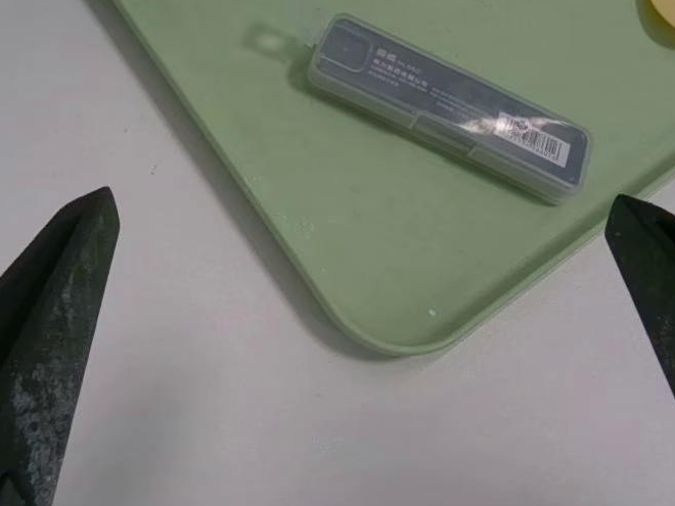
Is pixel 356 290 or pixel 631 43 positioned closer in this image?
pixel 356 290

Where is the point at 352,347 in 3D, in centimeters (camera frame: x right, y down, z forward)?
(0.5, 3.5, 24.8)

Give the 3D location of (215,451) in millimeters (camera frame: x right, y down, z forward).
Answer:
(-42, 67, 223)

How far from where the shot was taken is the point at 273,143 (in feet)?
0.874

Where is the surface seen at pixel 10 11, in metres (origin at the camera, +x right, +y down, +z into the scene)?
(-0.134, -0.099, 0.260)

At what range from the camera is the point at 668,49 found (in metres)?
0.341

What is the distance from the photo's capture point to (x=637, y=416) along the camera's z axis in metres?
0.268

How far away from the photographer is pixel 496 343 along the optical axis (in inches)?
10.36

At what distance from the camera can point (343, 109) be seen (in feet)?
0.919

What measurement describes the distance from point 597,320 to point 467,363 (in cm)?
6.3

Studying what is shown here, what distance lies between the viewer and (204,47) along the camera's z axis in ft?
0.897

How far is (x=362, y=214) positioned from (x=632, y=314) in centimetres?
12.3

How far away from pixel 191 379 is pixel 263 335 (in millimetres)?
30

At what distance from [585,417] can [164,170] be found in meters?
0.190

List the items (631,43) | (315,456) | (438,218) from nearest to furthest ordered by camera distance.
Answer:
(315,456) < (438,218) < (631,43)

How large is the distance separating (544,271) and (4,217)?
0.680 ft

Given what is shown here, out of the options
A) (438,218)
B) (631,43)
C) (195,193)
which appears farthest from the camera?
(631,43)

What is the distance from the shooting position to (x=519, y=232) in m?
0.281

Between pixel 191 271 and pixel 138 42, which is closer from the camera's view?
pixel 191 271

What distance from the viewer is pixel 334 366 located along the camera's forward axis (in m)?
0.244

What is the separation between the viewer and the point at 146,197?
9.75 inches

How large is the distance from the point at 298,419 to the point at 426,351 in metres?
0.053
